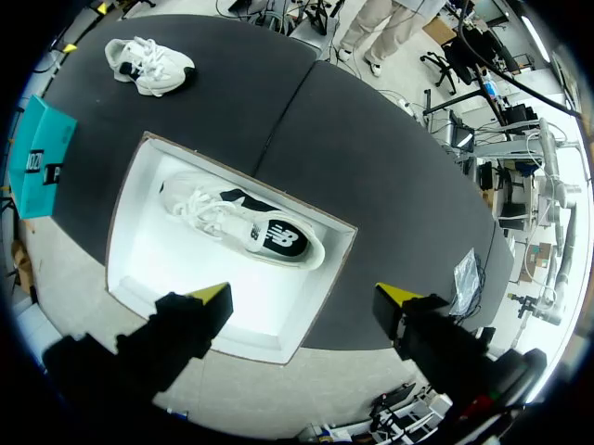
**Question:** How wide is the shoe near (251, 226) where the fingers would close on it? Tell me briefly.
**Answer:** Maybe 8 centimetres.

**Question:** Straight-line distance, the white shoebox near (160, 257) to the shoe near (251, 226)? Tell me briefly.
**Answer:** Best guess: 22 centimetres.

